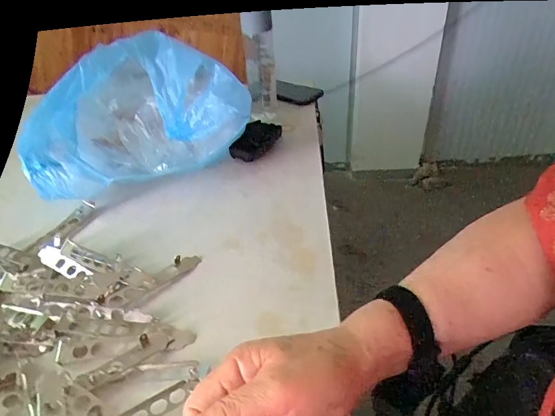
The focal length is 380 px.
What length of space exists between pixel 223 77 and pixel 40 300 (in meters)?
0.36

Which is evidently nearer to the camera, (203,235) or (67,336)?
(67,336)

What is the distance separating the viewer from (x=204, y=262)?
1.458 ft

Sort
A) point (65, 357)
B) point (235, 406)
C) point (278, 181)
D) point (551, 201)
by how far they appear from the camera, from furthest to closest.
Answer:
1. point (278, 181)
2. point (65, 357)
3. point (551, 201)
4. point (235, 406)

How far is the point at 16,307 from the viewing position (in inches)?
15.19

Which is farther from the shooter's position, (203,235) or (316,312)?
(203,235)

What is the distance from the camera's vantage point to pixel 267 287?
0.41 meters

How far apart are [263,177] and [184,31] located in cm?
119.8

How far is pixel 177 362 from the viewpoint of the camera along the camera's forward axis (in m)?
0.34

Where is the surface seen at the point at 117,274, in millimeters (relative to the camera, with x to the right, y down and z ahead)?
(-177, 74, 425)

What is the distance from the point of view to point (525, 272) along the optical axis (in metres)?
0.31

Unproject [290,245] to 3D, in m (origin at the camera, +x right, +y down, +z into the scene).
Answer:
(0.015, 0.045, 0.469)

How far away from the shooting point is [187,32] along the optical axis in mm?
1510

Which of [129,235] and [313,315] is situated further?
[129,235]

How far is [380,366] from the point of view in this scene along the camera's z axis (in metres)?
0.28

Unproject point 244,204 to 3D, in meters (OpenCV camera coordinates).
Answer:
(-0.046, -0.005, 0.541)

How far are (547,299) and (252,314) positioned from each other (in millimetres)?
259

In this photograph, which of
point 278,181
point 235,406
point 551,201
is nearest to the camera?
point 235,406

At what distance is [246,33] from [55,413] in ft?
1.95

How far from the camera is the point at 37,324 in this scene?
371mm

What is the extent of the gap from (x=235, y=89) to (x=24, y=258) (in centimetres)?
34.6

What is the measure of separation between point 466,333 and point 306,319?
14.1cm

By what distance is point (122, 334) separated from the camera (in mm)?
370
